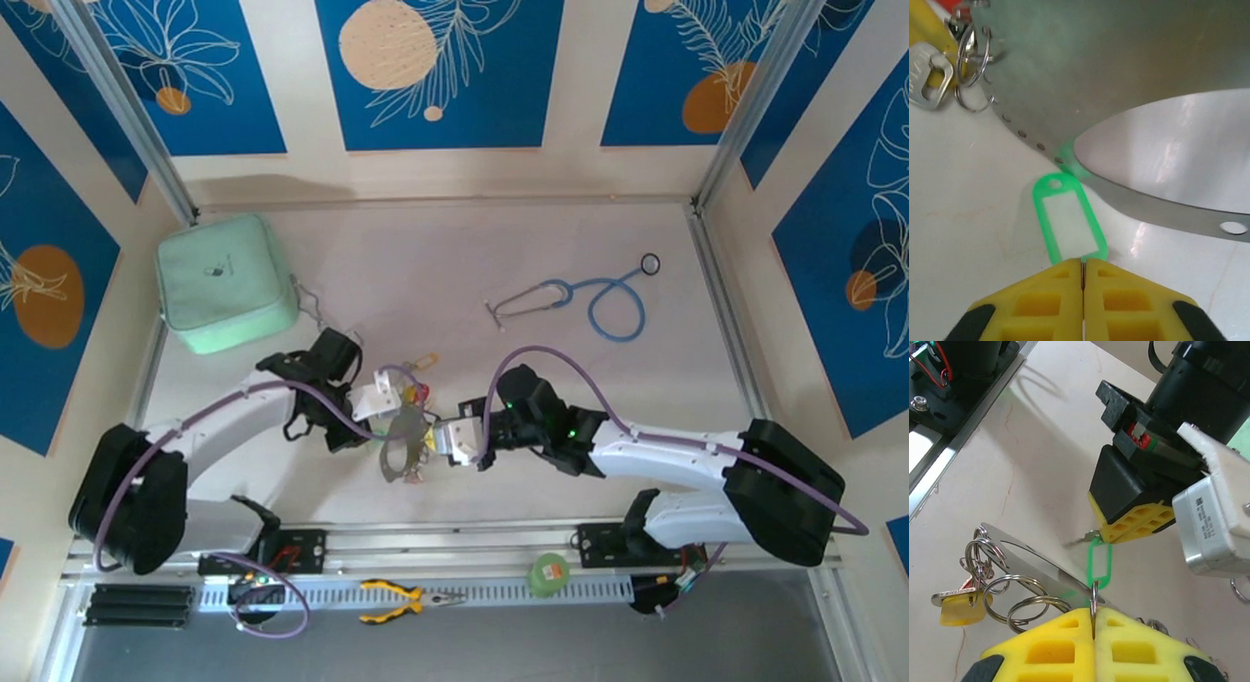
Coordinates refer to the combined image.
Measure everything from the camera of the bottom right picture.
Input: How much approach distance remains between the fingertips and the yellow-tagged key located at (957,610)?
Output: Roughly 1.4 inches ahead of the tips.
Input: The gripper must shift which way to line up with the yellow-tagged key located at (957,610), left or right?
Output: I'd say left.
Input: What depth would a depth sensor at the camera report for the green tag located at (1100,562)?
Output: About 10.5 inches from the camera.
